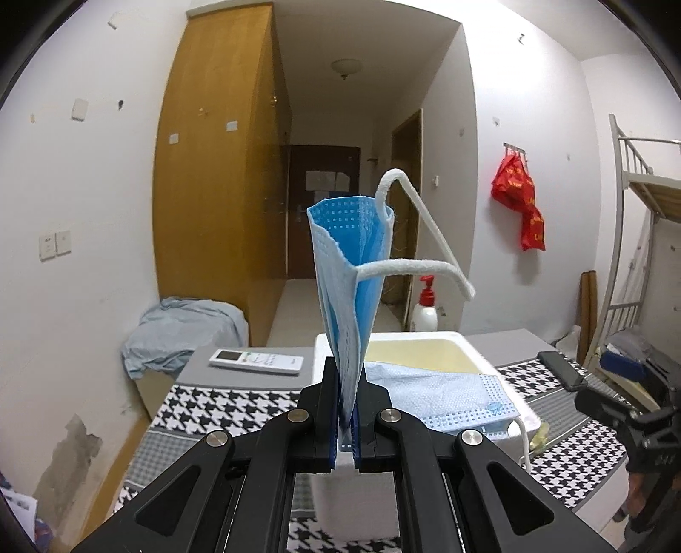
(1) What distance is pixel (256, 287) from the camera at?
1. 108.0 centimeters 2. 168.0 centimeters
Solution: 2
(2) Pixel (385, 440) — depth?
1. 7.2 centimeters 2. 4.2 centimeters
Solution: 1
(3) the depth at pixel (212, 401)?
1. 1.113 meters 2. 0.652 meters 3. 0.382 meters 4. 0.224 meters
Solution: 3
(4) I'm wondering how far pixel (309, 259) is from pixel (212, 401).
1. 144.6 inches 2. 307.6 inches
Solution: 1
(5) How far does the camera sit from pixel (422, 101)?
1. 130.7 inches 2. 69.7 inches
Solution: 2
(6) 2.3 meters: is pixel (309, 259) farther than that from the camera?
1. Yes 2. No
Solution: 1
